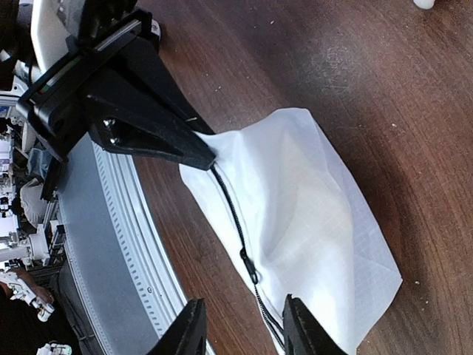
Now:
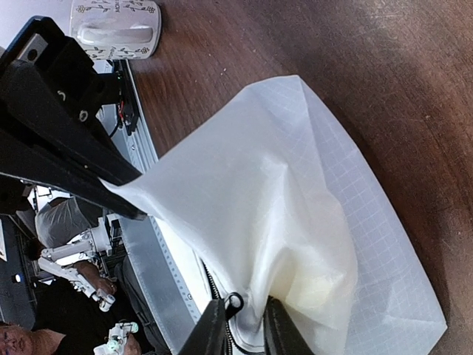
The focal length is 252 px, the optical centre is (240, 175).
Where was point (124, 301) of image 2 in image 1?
[61, 313]
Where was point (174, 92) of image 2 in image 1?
hidden
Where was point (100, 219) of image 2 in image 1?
[40, 225]
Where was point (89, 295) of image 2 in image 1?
[28, 301]
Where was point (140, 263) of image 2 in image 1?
[86, 268]
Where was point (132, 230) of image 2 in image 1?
[82, 234]
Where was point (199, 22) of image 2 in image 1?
[201, 48]
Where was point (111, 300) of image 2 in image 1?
[51, 309]
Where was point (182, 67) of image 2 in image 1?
[176, 81]
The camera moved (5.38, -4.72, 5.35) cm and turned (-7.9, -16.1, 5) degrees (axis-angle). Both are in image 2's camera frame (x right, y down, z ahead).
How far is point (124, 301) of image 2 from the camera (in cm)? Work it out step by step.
Same point in image 1: (61, 313)
Lens distortion: too large to triangulate
Estimated depth ≈ 90.8 cm
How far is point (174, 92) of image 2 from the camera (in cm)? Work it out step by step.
Same point in image 1: hidden, so can't triangulate
Estimated depth ≈ 27.9 cm
